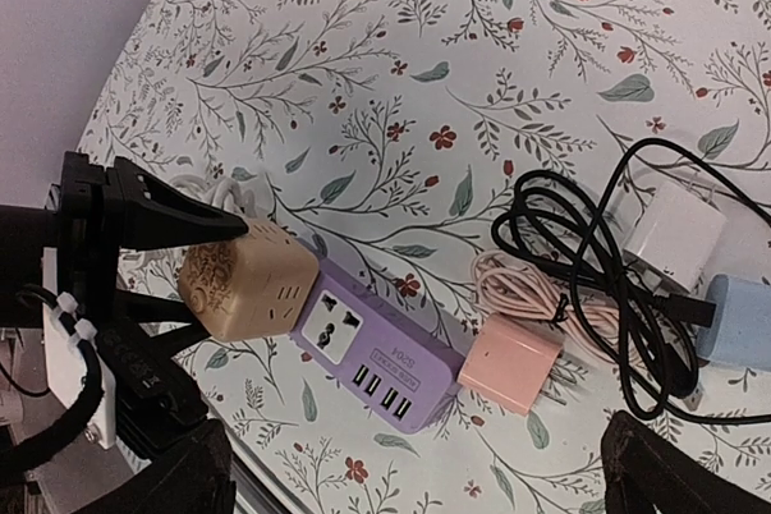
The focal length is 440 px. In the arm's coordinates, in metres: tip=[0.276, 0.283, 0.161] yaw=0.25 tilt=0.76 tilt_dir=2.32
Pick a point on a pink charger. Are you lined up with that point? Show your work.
Pink charger: pixel (512, 365)
Where the gripper would land if lowered straight down: (520, 374)
Error right in the picture ~ -0.004 m
Error up in the picture ~ 0.005 m
Picture right, in the arm's axes = (cos(yaw), sin(yaw)) = (cos(0.25), sin(0.25)) = (0.969, 0.247)
Picture up, in the arm's axes = (-sin(yaw), cos(yaw)) = (-0.247, 0.969)
Move = error right * picture right + error up * picture up = -0.004 * (0.969, 0.247) + 0.005 * (-0.247, 0.969) = (-0.005, 0.004) m
New position = tip + move = (0.276, 0.283) + (-0.005, 0.004) = (0.271, 0.287) m
Distance to move = sqrt((-0.005)**2 + 0.004**2) = 0.006 m
Lined up (within 0.02 m)? 0.006 < 0.02, so yes
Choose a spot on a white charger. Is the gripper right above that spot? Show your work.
White charger: pixel (678, 234)
Where the gripper would land if lowered straight down: (520, 374)
Error right in the picture ~ 0.084 m
Error up in the picture ~ 0.062 m
Picture right, in the arm's axes = (cos(yaw), sin(yaw)) = (cos(0.25), sin(0.25)) = (0.969, 0.247)
Picture up, in the arm's axes = (-sin(yaw), cos(yaw)) = (-0.247, 0.969)
Move = error right * picture right + error up * picture up = 0.084 * (0.969, 0.247) + 0.062 * (-0.247, 0.969) = (0.066, 0.081) m
New position = tip + move = (0.276, 0.283) + (0.066, 0.081) = (0.342, 0.364) m
Distance to move = sqrt(0.066**2 + 0.081**2) = 0.104 m
Lined up (within 0.02 m)? 0.104 >= 0.02, so no
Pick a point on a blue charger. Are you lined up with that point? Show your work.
Blue charger: pixel (752, 324)
Where the gripper would land if lowered straight down: (520, 374)
Error right in the picture ~ 0.118 m
Error up in the picture ~ 0.014 m
Picture right, in the arm's axes = (cos(yaw), sin(yaw)) = (cos(0.25), sin(0.25)) = (0.969, 0.247)
Picture up, in the arm's axes = (-sin(yaw), cos(yaw)) = (-0.247, 0.969)
Move = error right * picture right + error up * picture up = 0.118 * (0.969, 0.247) + 0.014 * (-0.247, 0.969) = (0.111, 0.043) m
New position = tip + move = (0.276, 0.283) + (0.111, 0.043) = (0.387, 0.326) m
Distance to move = sqrt(0.111**2 + 0.043**2) = 0.119 m
Lined up (within 0.02 m)? 0.119 >= 0.02, so no
